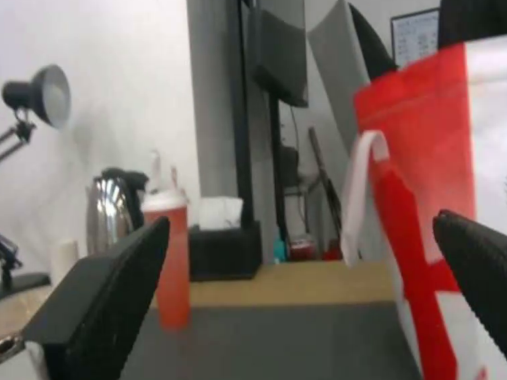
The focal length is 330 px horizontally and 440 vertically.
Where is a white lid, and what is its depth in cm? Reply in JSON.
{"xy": [169, 200], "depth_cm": 59.0}
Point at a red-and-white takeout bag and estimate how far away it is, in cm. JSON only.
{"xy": [481, 132], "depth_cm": 26.8}
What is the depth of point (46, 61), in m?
1.026
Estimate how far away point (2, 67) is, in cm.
106.2
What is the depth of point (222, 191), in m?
1.081
